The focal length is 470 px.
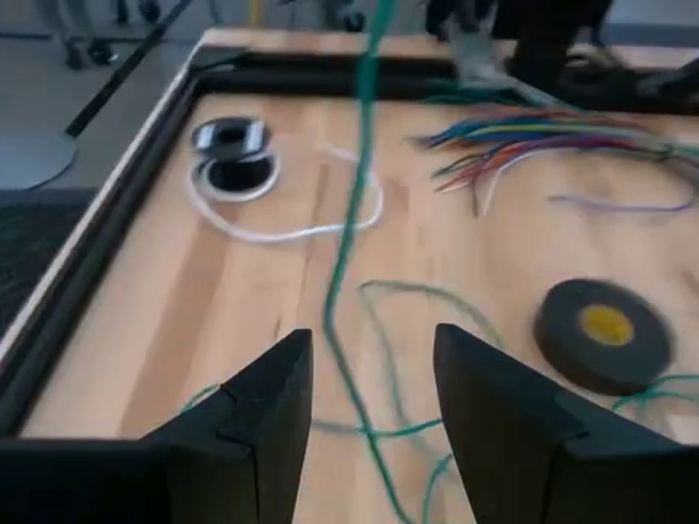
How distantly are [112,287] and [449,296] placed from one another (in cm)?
23.3

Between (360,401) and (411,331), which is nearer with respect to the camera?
(360,401)

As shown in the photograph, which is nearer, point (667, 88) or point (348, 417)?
point (348, 417)

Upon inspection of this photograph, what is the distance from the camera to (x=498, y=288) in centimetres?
33.3

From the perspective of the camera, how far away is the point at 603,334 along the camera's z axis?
285 mm

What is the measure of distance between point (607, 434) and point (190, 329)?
0.28 m

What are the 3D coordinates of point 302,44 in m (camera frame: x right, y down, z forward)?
(-0.062, -0.281, 0.608)

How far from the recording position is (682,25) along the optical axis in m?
2.60

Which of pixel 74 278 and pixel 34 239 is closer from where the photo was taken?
pixel 74 278

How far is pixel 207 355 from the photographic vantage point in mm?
288

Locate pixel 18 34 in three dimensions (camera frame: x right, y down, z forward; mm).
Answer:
(-1738, -1195, 2406)

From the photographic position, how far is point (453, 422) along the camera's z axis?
9.2cm

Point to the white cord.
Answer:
(302,230)

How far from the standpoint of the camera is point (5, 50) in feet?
7.56

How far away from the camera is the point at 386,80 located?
20.14 inches

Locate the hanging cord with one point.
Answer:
(340, 262)

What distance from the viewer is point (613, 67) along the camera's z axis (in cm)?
50.4

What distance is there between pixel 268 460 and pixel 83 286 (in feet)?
0.97

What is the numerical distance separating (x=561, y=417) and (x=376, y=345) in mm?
236
